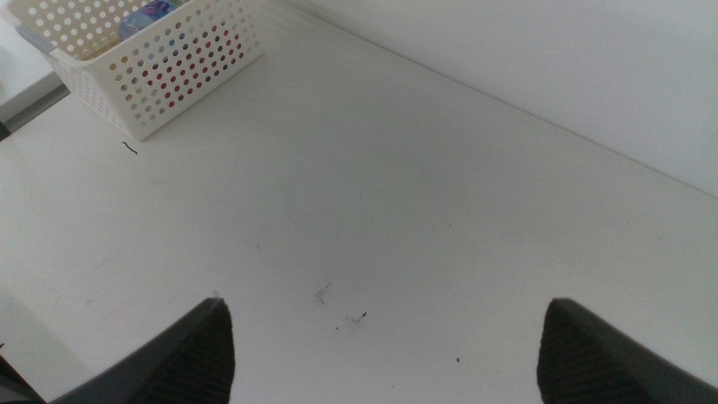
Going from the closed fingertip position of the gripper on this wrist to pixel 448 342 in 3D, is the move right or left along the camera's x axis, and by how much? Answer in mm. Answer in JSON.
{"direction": "right", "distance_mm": 86}

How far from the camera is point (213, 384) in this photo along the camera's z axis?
107mm

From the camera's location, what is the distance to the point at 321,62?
29.06 inches

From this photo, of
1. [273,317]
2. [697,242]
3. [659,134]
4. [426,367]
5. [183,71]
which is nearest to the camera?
[426,367]

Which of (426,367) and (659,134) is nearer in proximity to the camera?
(426,367)

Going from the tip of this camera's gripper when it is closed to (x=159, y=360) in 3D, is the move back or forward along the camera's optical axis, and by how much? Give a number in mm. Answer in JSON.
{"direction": "back", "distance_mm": 32}

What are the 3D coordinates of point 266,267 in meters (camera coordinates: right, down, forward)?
(-0.092, 0.068, 0.544)

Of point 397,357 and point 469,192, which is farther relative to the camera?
point 469,192

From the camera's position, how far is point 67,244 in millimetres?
568

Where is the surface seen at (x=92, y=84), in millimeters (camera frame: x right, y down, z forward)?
(-280, -130, 551)

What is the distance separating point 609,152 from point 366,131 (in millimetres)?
301

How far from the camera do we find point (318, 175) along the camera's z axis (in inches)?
24.28

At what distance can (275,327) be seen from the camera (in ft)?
1.660

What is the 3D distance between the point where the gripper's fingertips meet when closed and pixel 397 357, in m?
0.386

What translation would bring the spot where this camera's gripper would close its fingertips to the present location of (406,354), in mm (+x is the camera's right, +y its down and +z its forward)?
(45, 111, 368)

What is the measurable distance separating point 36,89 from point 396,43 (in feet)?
1.672

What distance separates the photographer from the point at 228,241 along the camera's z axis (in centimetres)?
56.4

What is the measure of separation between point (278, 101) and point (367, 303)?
320 mm

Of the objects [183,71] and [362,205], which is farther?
[183,71]

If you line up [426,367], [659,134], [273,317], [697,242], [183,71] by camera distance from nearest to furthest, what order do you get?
[426,367] < [273,317] < [697,242] < [659,134] < [183,71]

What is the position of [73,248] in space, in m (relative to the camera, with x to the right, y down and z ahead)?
(-0.308, 0.049, 0.565)

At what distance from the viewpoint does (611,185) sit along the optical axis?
23.50 inches

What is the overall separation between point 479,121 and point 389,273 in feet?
0.830

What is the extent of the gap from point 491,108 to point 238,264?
385 mm

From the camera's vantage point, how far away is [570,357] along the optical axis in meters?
0.102

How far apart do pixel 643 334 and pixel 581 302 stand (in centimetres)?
6.1

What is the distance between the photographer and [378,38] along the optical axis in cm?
75.2
